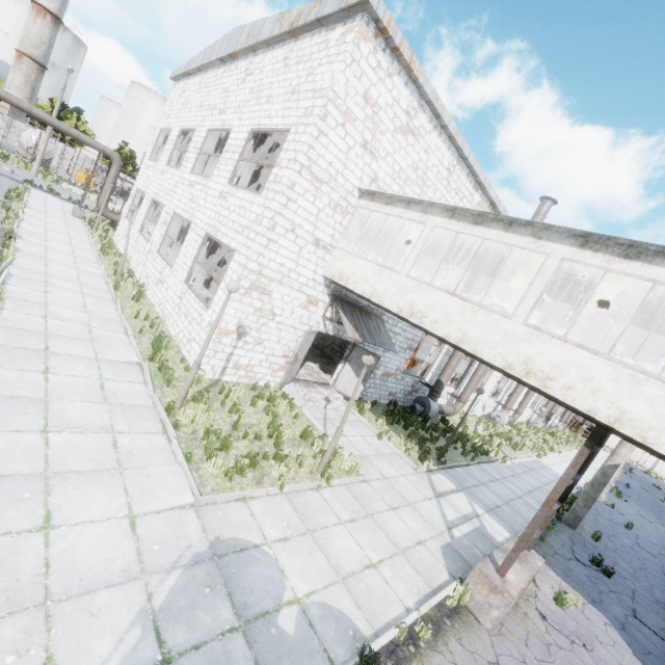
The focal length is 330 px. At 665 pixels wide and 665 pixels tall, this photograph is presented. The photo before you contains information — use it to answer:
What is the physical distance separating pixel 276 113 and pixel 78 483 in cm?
1107

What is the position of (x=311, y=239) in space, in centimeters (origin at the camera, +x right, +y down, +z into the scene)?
(-68, -295, 1055)

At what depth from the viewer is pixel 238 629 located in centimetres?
432

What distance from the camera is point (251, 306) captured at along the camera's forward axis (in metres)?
10.3

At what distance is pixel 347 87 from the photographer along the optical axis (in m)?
9.16

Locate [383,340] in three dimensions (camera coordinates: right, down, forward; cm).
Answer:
(201, 30, 1301)

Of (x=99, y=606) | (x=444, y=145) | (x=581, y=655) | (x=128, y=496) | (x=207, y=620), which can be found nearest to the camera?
(x=99, y=606)

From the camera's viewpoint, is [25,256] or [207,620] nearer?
[207,620]

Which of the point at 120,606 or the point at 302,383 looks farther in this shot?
the point at 302,383

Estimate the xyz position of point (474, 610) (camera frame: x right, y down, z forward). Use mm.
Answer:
(2789, 5466, 6539)

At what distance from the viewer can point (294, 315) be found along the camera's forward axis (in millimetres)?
11453

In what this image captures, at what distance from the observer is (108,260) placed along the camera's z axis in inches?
650

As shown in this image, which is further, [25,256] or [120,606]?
[25,256]

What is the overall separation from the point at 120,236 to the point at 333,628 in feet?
79.1

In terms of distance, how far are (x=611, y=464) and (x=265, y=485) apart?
14240 millimetres

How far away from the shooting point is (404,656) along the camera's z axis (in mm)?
5070

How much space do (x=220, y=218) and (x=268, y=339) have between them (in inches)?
181

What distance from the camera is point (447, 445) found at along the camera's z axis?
13383 millimetres

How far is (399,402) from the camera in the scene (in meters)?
18.5

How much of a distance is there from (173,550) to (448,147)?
14266 mm

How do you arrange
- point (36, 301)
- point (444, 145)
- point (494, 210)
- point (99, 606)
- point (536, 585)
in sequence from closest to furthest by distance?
point (99, 606) < point (536, 585) < point (36, 301) < point (444, 145) < point (494, 210)

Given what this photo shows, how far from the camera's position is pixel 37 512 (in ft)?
14.6

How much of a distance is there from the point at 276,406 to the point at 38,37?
11394cm
